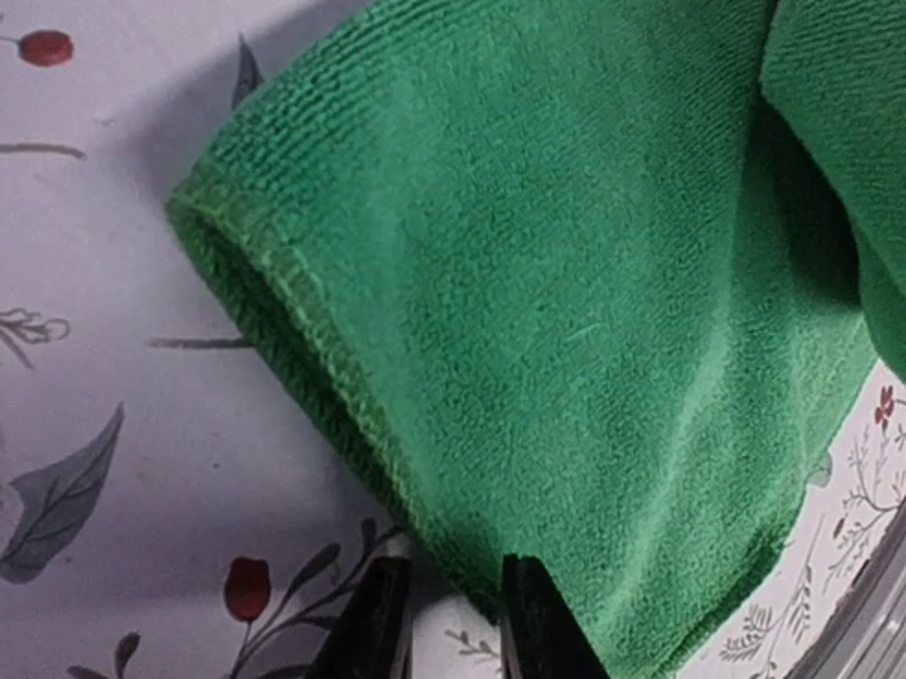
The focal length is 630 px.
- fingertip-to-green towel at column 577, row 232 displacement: 0.8 inches right, then 1.9 inches up, then 1.4 inches forward
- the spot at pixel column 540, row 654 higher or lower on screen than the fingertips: lower
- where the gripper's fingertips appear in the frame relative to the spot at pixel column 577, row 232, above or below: below
